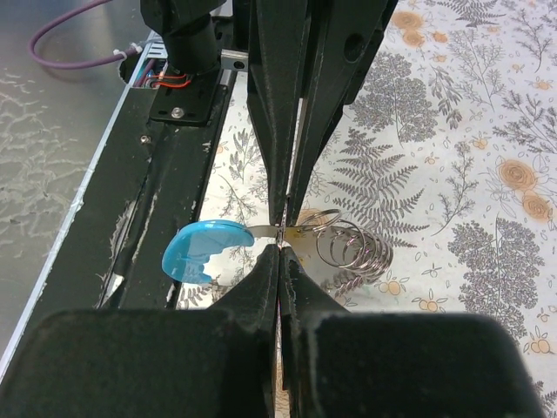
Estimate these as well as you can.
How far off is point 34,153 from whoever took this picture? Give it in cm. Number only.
37.8
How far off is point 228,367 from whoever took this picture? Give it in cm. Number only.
3.6
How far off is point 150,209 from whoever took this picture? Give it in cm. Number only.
34.9
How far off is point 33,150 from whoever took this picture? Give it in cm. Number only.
38.0
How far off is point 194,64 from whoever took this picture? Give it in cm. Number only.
40.8
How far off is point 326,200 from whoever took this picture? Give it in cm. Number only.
35.3
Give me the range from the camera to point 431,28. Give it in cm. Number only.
48.2
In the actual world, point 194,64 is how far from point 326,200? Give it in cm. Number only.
23.1
